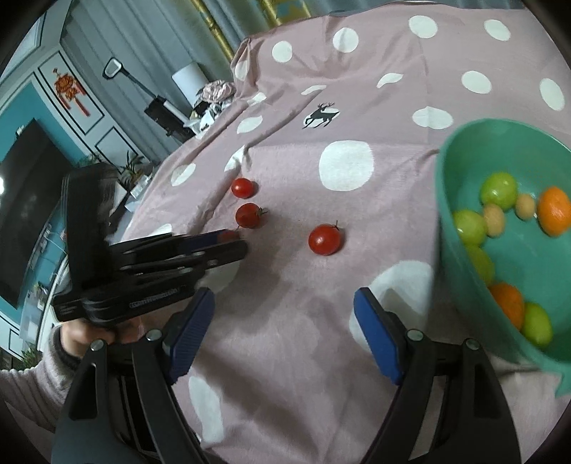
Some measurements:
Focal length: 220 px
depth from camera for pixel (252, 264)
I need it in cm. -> Approx. 22.8 cm.
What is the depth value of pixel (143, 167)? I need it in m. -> Approx. 2.000 m.
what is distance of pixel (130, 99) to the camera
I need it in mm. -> Approx. 1301 mm.
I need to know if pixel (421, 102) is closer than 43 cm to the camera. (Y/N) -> Y.
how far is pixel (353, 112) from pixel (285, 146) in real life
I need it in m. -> Approx. 0.151 m.
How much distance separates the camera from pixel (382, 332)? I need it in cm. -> Approx. 7.6 cm.
